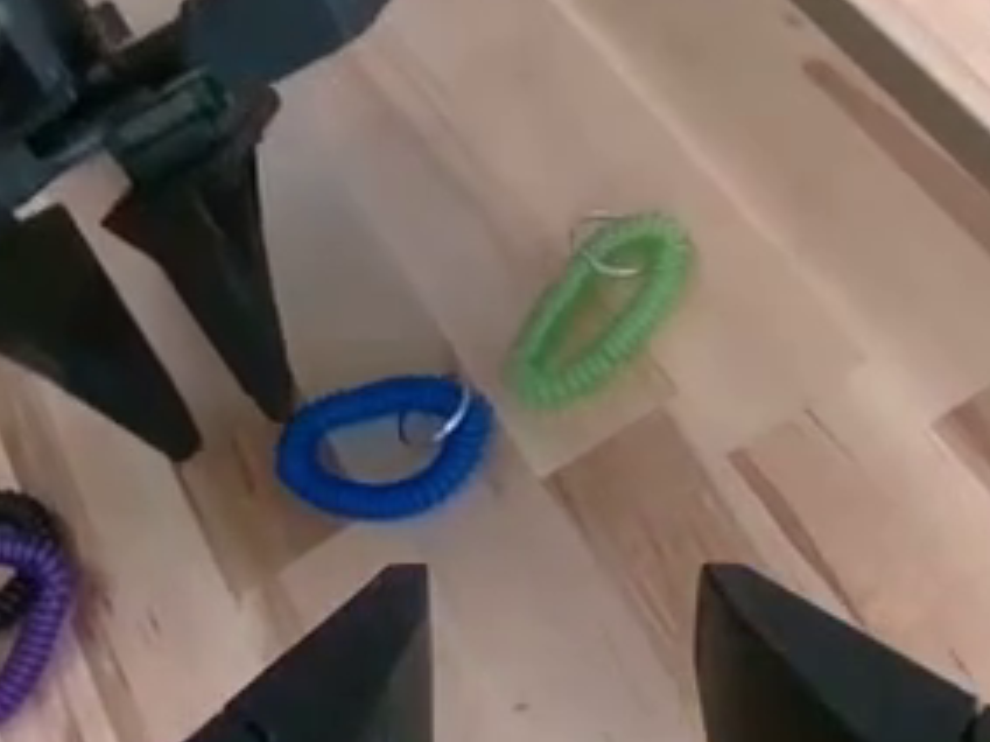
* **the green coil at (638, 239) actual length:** 6.7 cm
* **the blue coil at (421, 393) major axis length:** 5.9 cm
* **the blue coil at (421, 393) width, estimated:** 4.0 cm
